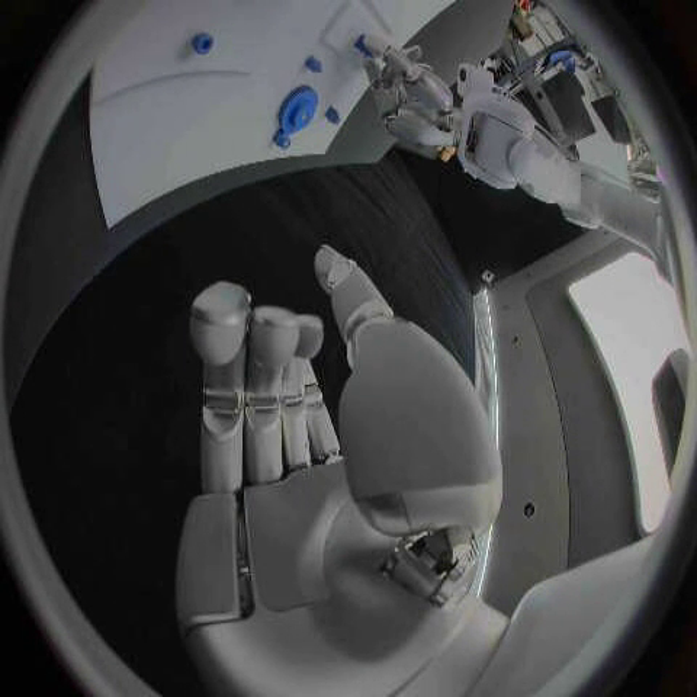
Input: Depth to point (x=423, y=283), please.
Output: 1446 millimeters
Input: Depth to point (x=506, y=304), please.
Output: 2062 millimeters
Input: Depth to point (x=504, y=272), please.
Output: 2309 millimeters
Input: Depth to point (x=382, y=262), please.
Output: 1148 millimeters
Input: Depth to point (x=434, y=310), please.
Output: 1478 millimeters
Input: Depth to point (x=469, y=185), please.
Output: 1938 millimeters
